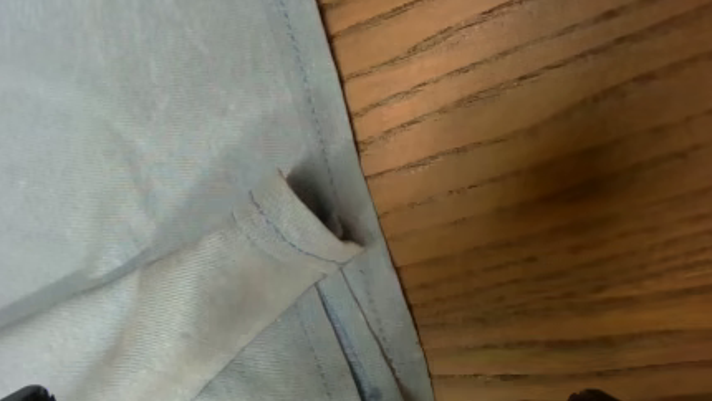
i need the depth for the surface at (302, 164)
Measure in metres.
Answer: 0.156 meters
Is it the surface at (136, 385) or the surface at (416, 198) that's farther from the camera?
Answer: the surface at (136, 385)
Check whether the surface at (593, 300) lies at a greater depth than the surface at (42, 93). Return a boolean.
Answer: false
